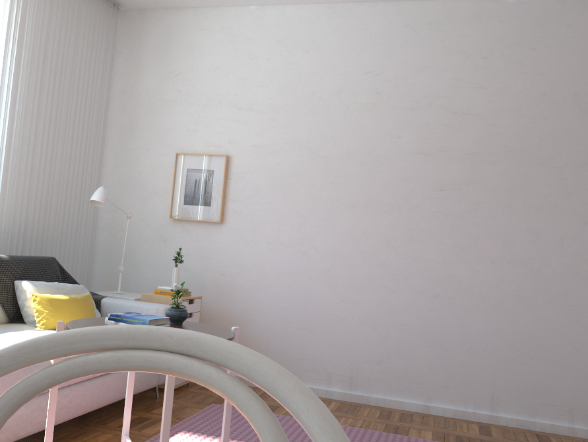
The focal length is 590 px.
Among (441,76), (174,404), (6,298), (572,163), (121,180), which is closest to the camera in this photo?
(6,298)

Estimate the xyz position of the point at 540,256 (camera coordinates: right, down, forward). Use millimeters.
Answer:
(1638, 233, 3910)

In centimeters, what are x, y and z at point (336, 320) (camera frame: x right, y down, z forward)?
(31, 72, 423)

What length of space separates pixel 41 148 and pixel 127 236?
1030mm

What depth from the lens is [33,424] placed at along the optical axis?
2.52m

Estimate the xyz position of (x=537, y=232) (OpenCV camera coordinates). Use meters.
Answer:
(1.63, 0.08, 3.93)

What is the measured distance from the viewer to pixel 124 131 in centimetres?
481

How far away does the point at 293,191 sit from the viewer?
4390 millimetres

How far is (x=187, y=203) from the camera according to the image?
4559mm

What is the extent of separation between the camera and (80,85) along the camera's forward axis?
14.3 ft

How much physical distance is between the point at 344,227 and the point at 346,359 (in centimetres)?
95

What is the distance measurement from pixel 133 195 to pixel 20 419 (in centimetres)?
253

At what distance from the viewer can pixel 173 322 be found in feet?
7.66

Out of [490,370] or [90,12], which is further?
[90,12]

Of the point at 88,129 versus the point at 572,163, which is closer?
the point at 572,163

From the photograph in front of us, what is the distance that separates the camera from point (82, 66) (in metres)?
4.38

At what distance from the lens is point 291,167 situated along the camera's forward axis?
4.41 m

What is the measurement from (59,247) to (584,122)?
3.75 meters

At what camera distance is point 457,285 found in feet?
13.2

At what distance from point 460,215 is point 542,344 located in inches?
39.5

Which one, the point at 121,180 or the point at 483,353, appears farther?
the point at 121,180

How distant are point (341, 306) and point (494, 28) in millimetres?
2225

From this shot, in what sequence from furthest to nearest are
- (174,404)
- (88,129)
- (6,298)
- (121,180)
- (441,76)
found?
(121,180)
(88,129)
(441,76)
(174,404)
(6,298)
